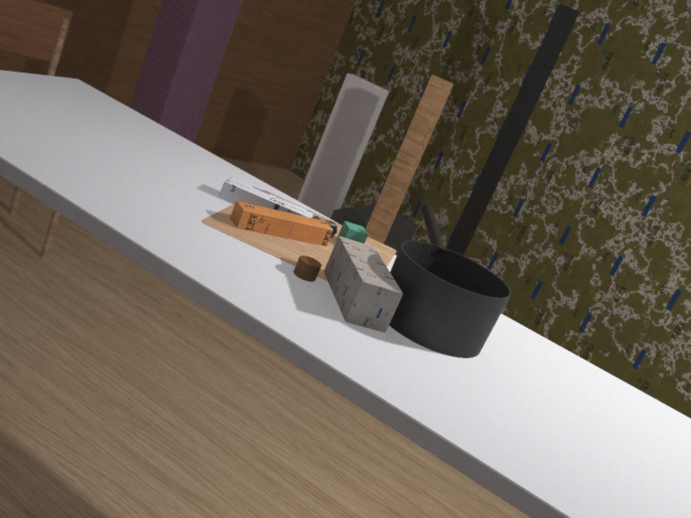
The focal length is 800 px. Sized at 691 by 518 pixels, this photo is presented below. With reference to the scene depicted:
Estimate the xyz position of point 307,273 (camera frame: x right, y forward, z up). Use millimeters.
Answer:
(-64, 1341, -24)

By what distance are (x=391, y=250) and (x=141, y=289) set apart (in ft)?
5.36

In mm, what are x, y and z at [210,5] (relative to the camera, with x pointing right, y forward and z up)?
(-565, 3343, 1060)

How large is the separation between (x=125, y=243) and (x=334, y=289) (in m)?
0.34

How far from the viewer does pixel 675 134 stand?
147.46 inches

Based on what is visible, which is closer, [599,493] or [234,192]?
[599,493]

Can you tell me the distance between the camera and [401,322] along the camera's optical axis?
4.232ft

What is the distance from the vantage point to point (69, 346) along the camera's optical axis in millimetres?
2513

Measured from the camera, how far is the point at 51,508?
1857 mm

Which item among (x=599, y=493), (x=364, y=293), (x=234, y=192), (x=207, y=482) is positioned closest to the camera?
(x=599, y=493)

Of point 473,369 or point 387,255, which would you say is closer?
point 473,369

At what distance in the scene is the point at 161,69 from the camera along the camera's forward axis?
338.7 cm

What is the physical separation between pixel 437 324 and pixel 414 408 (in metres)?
0.23

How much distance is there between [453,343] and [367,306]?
155mm

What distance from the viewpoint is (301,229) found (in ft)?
4.97

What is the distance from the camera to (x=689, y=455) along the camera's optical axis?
4.261 feet

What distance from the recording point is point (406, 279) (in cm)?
128.5
